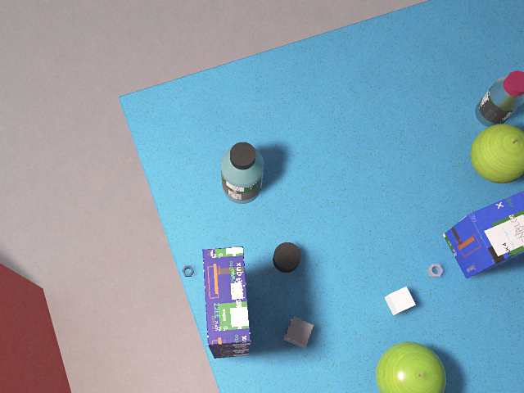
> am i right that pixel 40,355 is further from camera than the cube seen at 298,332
yes
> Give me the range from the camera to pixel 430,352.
700 millimeters
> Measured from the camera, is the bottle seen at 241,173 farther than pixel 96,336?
no
